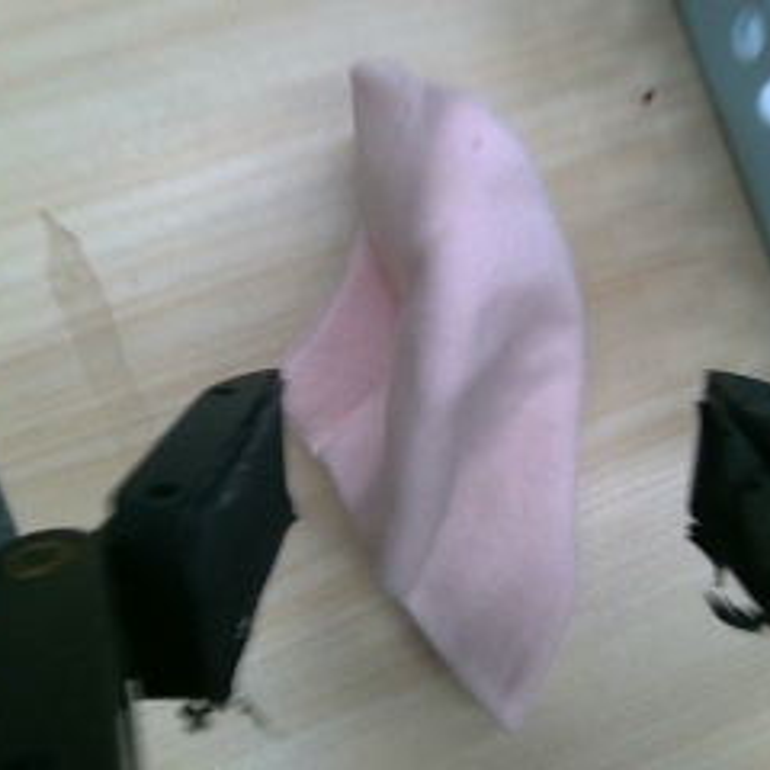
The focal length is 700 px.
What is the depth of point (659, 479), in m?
0.170
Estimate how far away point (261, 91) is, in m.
0.160
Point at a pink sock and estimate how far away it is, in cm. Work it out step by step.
Location: (434, 367)
Edges: (422, 626), (445, 91)
Size in pixels = √((445 - 422)² + (626 - 91)²) = 535 px
True size ≈ 12.0 cm
Depth = focal length · true size / size in pixels = 700 · 12.0 / 535 = 15.7 cm
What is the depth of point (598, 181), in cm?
16.8
